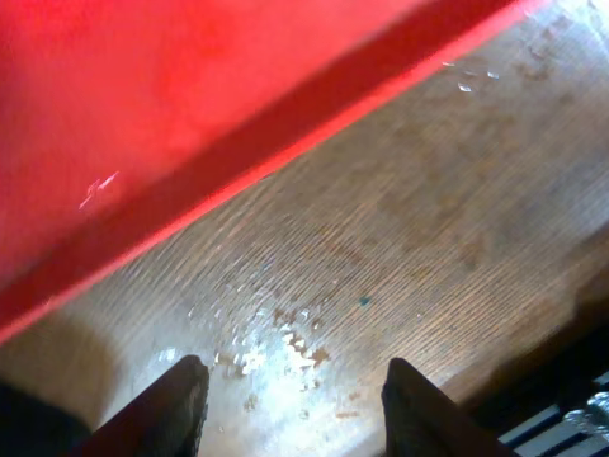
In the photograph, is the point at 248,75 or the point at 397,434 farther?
the point at 248,75

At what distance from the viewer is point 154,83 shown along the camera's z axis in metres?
0.12

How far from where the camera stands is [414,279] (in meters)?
0.17

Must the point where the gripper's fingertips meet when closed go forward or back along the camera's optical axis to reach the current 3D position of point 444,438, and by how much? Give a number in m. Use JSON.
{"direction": "back", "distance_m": 0.034}

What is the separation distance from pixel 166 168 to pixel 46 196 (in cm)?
4.4

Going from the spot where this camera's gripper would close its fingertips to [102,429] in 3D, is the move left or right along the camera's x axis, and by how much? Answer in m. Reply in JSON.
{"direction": "left", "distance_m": 0.027}

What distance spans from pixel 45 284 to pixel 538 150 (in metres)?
0.19

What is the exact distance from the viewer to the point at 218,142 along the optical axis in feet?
0.44

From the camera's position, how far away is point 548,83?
0.426ft

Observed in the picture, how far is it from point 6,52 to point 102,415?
16.3 centimetres

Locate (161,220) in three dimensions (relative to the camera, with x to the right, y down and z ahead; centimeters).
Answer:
(-5.1, -0.3, 14.5)

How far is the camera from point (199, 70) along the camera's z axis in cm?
12.3

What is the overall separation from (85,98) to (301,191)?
74 mm

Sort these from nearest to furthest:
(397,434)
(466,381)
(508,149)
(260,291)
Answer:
(397,434) < (508,149) < (260,291) < (466,381)

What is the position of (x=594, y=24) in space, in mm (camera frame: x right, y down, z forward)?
(85, -60, 122)

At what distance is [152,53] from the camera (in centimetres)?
12.0

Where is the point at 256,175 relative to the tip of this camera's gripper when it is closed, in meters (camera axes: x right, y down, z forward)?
(-0.013, -0.052, 0.042)

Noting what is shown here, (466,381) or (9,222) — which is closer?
(9,222)

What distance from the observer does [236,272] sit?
0.16 meters

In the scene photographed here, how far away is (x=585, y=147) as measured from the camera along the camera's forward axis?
5.54 inches

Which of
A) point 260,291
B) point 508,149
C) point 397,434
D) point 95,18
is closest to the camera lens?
point 397,434

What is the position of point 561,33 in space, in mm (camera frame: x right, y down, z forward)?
(76, -58, 123)

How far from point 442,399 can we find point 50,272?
0.15m

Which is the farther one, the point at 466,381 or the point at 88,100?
the point at 466,381

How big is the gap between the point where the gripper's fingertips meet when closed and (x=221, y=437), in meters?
0.14

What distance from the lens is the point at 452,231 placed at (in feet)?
0.51

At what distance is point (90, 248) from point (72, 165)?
3.2 centimetres
